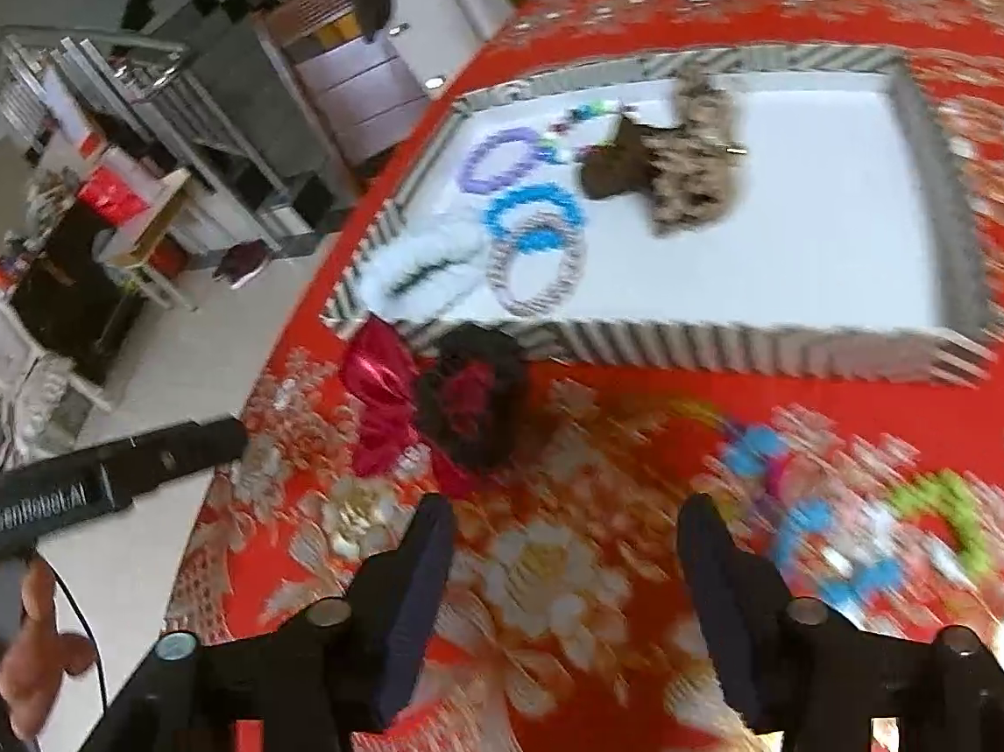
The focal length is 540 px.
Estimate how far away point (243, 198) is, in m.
1.940
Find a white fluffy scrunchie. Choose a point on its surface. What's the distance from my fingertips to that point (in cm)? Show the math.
Where the fingertips would meet: pixel (561, 518), depth: about 12.9 cm
White fluffy scrunchie: pixel (431, 268), depth: about 29.1 cm
Ahead = object depth - fingertip depth = 29.1 - 12.9 = 16.2 cm
Right of the fingertips: about -7.1 cm
Down from the fingertips: about -9.3 cm
Total distance = sqrt(ahead^2 + right^2 + down^2) = sqrt(16.2^2 + (-7.1)^2 + (-9.3)^2) = 20.0 cm
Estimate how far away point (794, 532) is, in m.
0.178
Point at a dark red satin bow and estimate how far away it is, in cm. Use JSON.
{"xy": [378, 367], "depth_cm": 25.6}
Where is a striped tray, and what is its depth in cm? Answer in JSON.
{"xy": [952, 347], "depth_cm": 15.7}
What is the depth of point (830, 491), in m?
0.180
